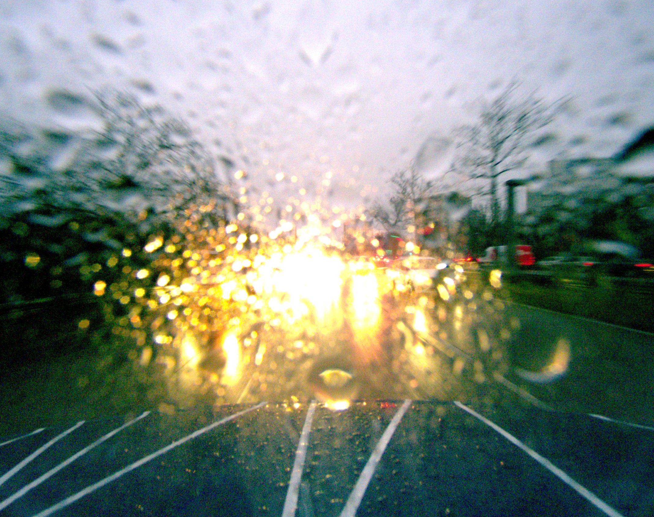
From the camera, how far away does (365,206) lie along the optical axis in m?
38.5

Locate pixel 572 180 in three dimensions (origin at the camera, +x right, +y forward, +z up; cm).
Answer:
(1463, 1738, 468)

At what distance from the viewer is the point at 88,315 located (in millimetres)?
7154

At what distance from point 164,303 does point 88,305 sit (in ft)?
10.5

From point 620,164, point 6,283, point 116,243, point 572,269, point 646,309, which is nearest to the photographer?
point 6,283

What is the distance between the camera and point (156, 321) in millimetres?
7942

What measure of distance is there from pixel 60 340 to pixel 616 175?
26.6 m

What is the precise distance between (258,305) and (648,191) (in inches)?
991

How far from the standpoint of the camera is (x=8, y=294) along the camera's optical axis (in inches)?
243

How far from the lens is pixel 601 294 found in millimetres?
7375

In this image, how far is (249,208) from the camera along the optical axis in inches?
1532

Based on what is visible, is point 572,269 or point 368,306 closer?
point 368,306

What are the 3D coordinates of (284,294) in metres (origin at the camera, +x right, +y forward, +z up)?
(-2.01, 12.95, -1.68)

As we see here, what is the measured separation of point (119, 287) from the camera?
9.39 m

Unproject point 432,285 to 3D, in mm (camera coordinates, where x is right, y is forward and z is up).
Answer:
(4203, 11305, -1086)

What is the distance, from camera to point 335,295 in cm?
1229

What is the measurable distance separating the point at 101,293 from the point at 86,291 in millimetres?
451

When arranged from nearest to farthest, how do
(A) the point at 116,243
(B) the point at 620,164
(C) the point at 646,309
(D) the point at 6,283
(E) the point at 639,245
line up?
(D) the point at 6,283 → (C) the point at 646,309 → (A) the point at 116,243 → (B) the point at 620,164 → (E) the point at 639,245

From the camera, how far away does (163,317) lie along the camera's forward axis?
8.57m

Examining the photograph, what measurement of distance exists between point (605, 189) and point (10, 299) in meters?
27.0

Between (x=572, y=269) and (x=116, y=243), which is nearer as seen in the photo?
(x=116, y=243)

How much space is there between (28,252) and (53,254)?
106cm

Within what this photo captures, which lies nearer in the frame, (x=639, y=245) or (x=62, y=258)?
(x=62, y=258)
